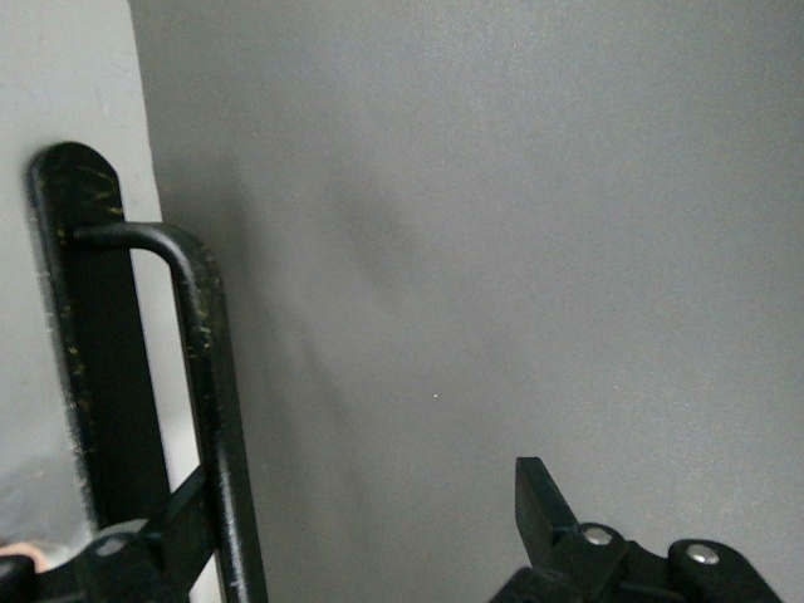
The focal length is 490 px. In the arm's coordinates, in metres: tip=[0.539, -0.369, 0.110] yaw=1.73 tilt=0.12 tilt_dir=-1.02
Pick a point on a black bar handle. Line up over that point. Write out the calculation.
Black bar handle: at (214, 415)
Where the gripper would land: (412, 385)
Offset right in the image ≈ -0.042 m
Offset up in the image ≈ 0.035 m (measured in the arm's xy plane; from this camera angle, the point appears below the landing spot)
Image right, in the arm's axes = (cos(yaw), sin(yaw)) = (cos(1.73), sin(1.73)) = (-0.159, 0.987)
Image up, in the arm's axes = (-sin(yaw), cos(yaw)) = (-0.987, -0.159)
Move = offset right × image right + offset up × image up = -0.042 × (-0.159, 0.987) + 0.035 × (-0.987, -0.159) = (-0.028, -0.047) m
New position = tip + move = (0.539, -0.369) + (-0.028, -0.047) = (0.511, -0.416) m
Length of the move = √((-0.028)² + (-0.047)²) = 0.055 m
Lined up to begin with (within 0.02 m)? 0.055 ≥ 0.02, so no
